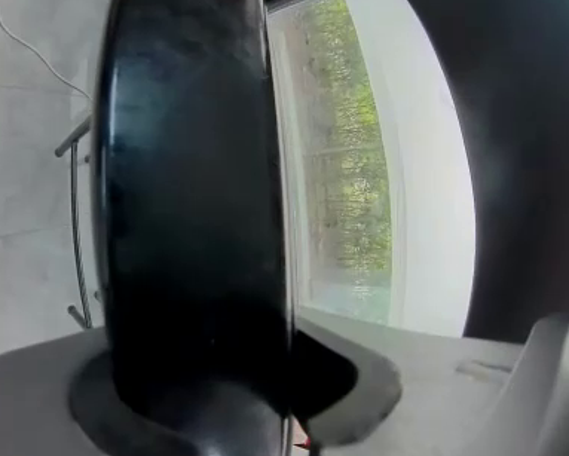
> Please compute the straight-line distance between the spot at pixel (220, 141) and the spot at pixel (401, 15).
Options: 86.1 centimetres | 48.9 centimetres
86.1 centimetres
> what is distance of the spot at pixel (349, 229) to the camera
Options: 39.5 centimetres | 79.1 centimetres
79.1 centimetres
> So which is further, the spot at pixel (387, 318) or the spot at pixel (220, 141)?
Options: the spot at pixel (387, 318) | the spot at pixel (220, 141)
the spot at pixel (387, 318)
> So how far away from us is the spot at pixel (64, 131) in this picture?
Options: 39.0 centimetres | 73.3 centimetres
39.0 centimetres
> Give the depth of the spot at pixel (401, 15) relative to the camera.
Options: 191.3 centimetres | 78.7 centimetres | 122.7 centimetres | 50.4 centimetres
50.4 centimetres
> Could you estimate how far the spot at pixel (135, 140) is from the camera?
Options: 1.4 centimetres | 0.7 centimetres | 2.6 centimetres | 5.0 centimetres
5.0 centimetres
